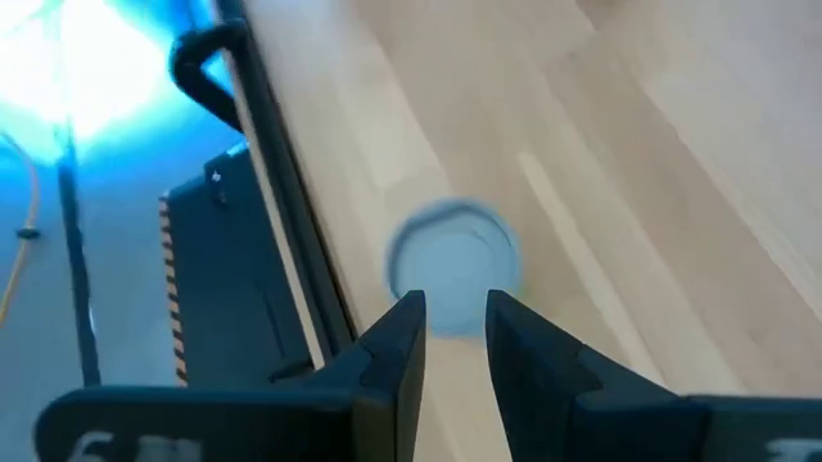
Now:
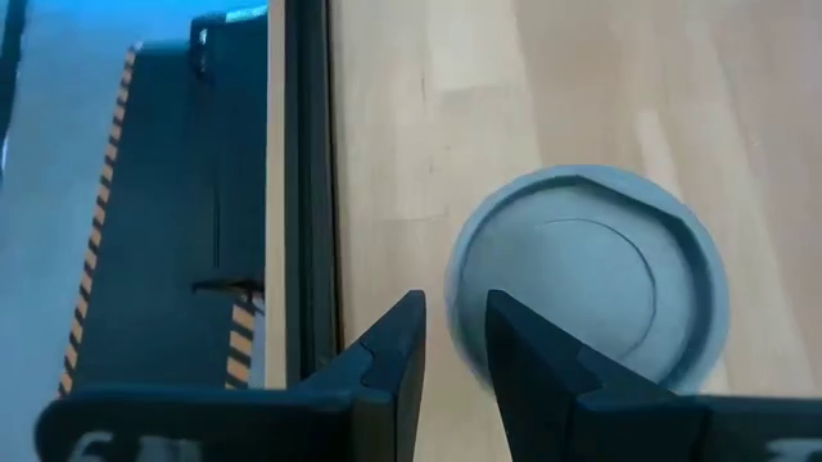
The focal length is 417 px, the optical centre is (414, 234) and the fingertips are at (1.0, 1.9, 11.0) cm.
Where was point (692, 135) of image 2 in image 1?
[558, 158]
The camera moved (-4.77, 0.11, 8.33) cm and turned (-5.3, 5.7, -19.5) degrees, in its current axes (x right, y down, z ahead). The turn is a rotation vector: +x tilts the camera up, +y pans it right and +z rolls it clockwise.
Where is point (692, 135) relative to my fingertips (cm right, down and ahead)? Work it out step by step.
Match in image 1: (558, 158)
Lens distortion: small
Without the rotation = (558, 158) rotated by (5.3, -5.7, 19.5) degrees = (539, 166)
Parallax in x = 539 − 692 = -153 px
Pixels from centre = 539 − 414 = 125 px
Depth = (focal length × move right − pixels from centre × move ahead) ÷ parallax = (417 × (-4.77) − 125 × 8.33) ÷ (-153) = (-1989.09 − 1041.25) ÷ (-153) = -3030.34 ÷ (-153) = 19.8 cm
Right of the camera ≈ 13.4 cm
Down from the camera ≈ -4.8 cm
Offset = (right, down, depth) − fingertips = (13.4, -4.8, 19.8) − (1.0, 1.9, 11.0) = (12.4, -6.7, 8.8) cm
Would the fingertips close on that exact spot? no
